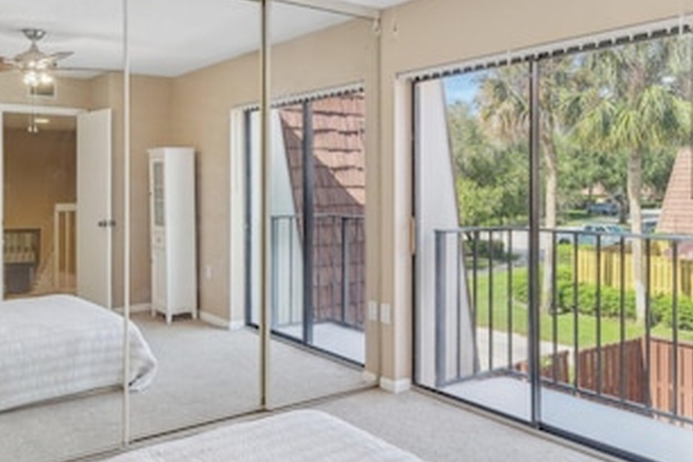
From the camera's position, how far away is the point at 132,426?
11.2 feet

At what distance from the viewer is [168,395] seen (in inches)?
145

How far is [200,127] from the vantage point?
399 cm

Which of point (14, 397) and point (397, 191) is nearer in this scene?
point (14, 397)

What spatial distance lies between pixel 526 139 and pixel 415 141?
82 cm

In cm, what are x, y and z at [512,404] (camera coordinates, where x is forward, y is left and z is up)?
(394, -95, -100)

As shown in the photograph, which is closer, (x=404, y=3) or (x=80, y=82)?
(x=80, y=82)

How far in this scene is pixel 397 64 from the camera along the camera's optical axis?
417cm

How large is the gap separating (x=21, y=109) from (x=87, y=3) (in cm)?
68

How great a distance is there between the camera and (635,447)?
3378 mm

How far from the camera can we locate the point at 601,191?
135 inches

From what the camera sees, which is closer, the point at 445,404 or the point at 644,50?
the point at 644,50

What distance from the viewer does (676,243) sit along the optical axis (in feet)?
10.8

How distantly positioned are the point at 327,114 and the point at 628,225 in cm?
194

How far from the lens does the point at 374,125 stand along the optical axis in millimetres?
4291

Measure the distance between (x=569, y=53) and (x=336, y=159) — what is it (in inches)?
63.3

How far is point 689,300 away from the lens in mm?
3391

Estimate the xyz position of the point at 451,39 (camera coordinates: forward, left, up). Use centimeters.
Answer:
(382, -60, 111)

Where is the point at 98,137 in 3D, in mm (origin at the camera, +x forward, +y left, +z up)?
(3320, 1277, 485)

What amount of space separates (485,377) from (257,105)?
2237 mm

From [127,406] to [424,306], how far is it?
6.26 feet
